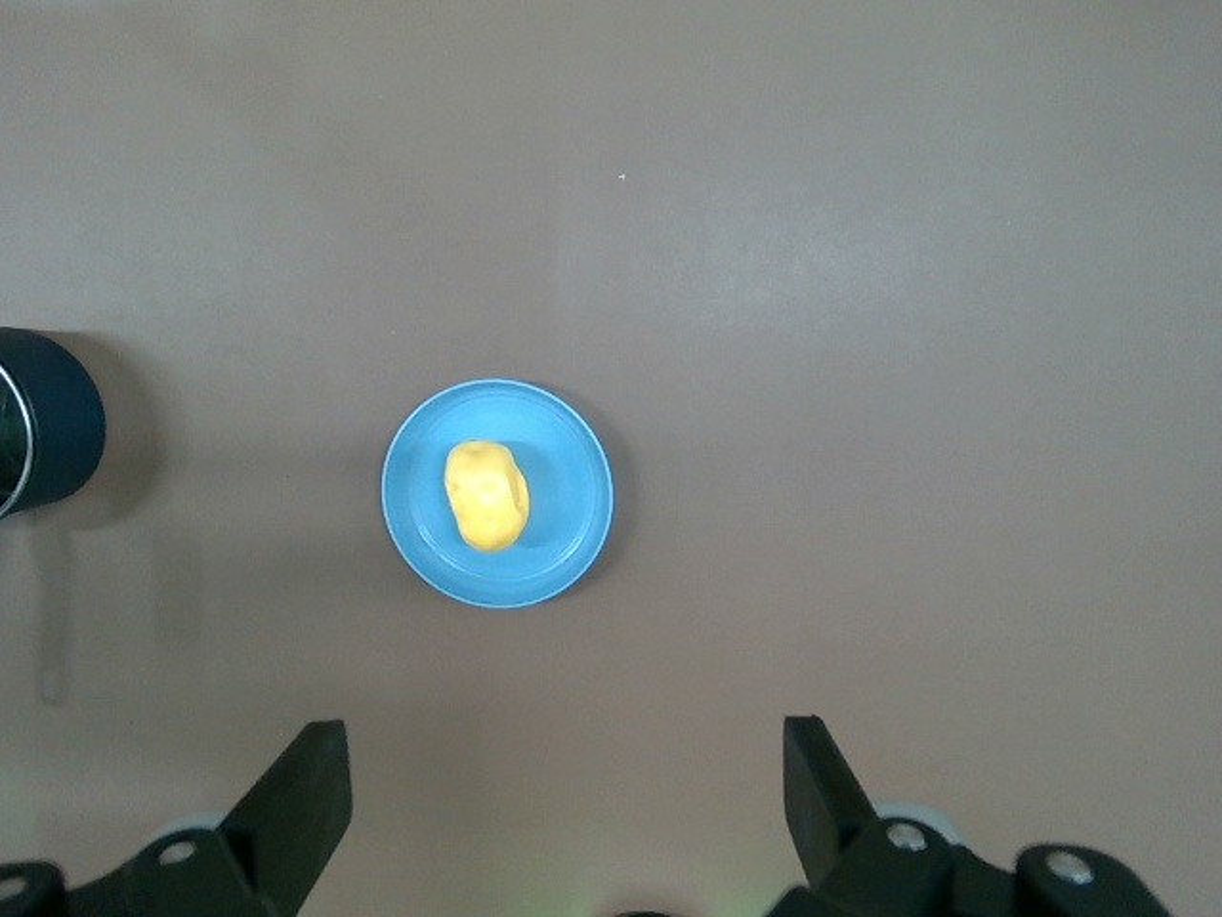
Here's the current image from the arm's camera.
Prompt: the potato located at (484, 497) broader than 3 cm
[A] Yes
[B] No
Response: A

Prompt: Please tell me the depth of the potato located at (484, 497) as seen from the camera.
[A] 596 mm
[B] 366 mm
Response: A

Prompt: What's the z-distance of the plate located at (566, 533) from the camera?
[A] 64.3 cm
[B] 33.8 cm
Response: A

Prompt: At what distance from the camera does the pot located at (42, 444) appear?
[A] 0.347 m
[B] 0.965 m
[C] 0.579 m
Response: C

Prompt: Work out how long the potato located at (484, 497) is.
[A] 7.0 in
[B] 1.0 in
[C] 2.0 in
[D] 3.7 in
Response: D

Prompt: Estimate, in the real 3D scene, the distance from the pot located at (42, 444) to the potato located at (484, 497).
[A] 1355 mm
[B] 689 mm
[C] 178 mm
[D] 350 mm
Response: D

